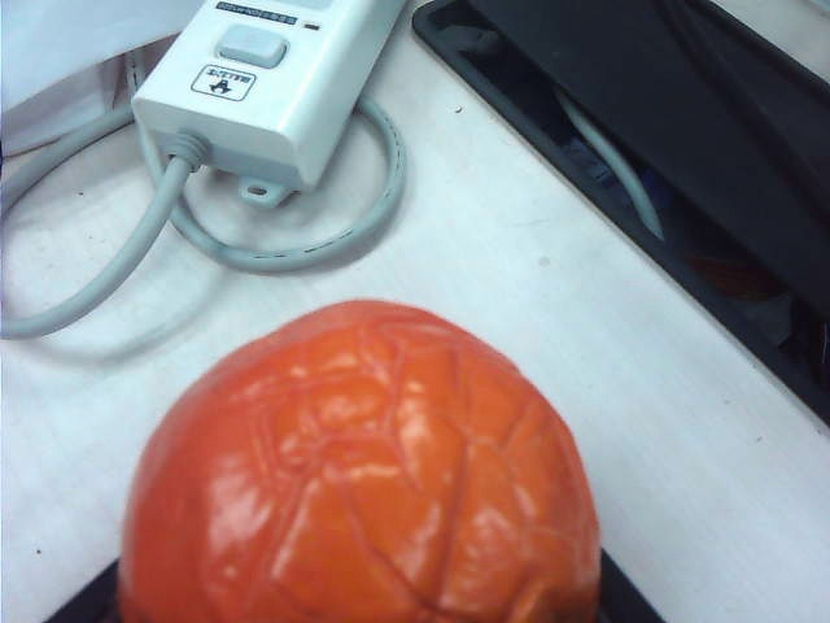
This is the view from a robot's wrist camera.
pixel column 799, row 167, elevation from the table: 55 millimetres
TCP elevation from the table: 78 millimetres
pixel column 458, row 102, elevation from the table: 0 millimetres
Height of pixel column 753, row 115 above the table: 59 millimetres
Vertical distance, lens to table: 180 millimetres
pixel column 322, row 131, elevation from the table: 29 millimetres
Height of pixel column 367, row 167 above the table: 0 millimetres
